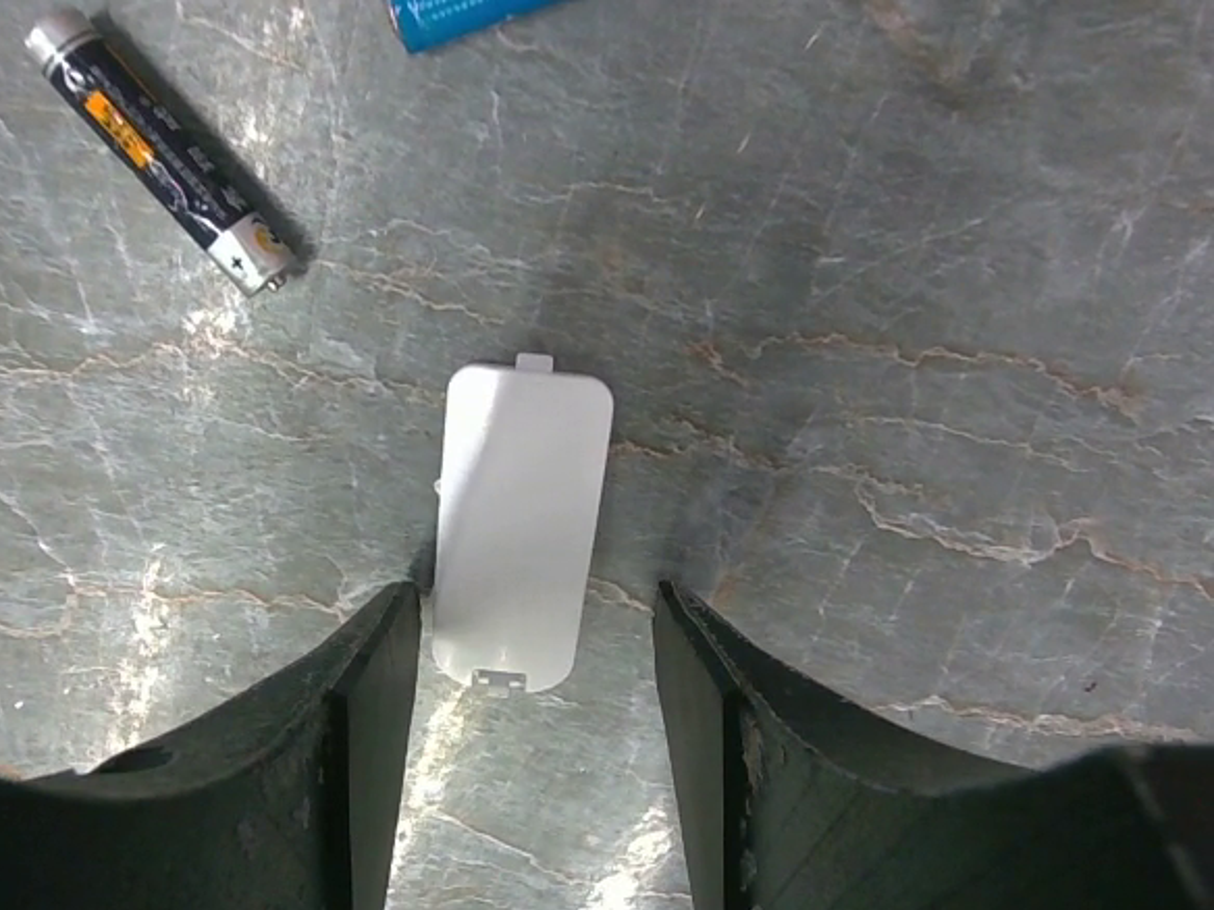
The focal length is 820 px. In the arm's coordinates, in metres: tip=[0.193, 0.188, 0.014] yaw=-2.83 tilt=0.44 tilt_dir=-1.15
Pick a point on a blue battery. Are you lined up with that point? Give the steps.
Blue battery: at (416, 30)
Spot straight below the gripper: (532, 599)
Gap right in the image ~ -0.014 m
Gap up in the image ~ 0.091 m
Image right, in the arm's axes = (cos(yaw), sin(yaw)) = (cos(-2.83), sin(-2.83)) = (-0.952, -0.307)
Image up, in the arm's axes = (-sin(yaw), cos(yaw)) = (0.307, -0.952)
Move = gap right * image right + gap up * image up = -0.014 * (-0.952, -0.307) + 0.091 * (0.307, -0.952) = (0.041, -0.082) m
Goal = tip + move = (0.193, 0.188) + (0.041, -0.082) = (0.234, 0.106) m
Length of the move = sqrt(0.041**2 + (-0.082)**2) = 0.092 m
Lined up (within 0.02 m)? 0.092 >= 0.02, so no
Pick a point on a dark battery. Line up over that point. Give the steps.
Dark battery: at (65, 46)
Spot straight below the gripper: (532, 599)
Gap right in the image ~ -0.061 m
Gap up in the image ~ 0.089 m
Image right, in the arm's axes = (cos(yaw), sin(yaw)) = (cos(-2.83), sin(-2.83)) = (-0.952, -0.307)
Image up, in the arm's axes = (-sin(yaw), cos(yaw)) = (0.307, -0.952)
Move = gap right * image right + gap up * image up = -0.061 * (-0.952, -0.307) + 0.089 * (0.307, -0.952) = (0.085, -0.066) m
Goal = tip + move = (0.193, 0.188) + (0.085, -0.066) = (0.278, 0.122) m
Length of the move = sqrt(0.085**2 + (-0.066)**2) = 0.108 m
Lined up before the move (within 0.02 m)? 0.108 >= 0.02, so no
